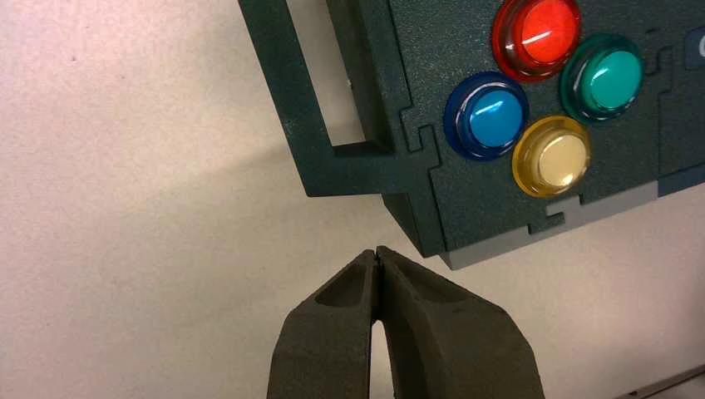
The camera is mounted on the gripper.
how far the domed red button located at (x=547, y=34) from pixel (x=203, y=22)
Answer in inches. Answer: 6.4 inches
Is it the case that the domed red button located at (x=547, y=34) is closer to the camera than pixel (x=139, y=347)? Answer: yes
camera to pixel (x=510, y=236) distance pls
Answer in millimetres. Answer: 155 millimetres
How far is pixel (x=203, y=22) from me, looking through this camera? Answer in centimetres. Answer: 18.6 centimetres
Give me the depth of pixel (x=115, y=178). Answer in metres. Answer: 0.204 metres
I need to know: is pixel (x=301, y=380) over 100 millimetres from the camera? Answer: no
